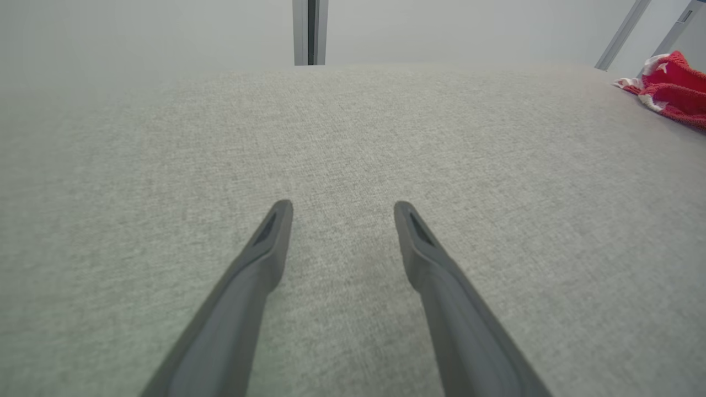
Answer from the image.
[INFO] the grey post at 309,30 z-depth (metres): 0.56
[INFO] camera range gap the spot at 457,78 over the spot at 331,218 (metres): 0.14
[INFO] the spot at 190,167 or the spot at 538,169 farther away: spot at 538,169
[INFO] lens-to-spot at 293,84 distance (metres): 0.22
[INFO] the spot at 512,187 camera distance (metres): 0.15
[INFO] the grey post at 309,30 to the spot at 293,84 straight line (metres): 0.42
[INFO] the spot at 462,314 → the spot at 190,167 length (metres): 0.14
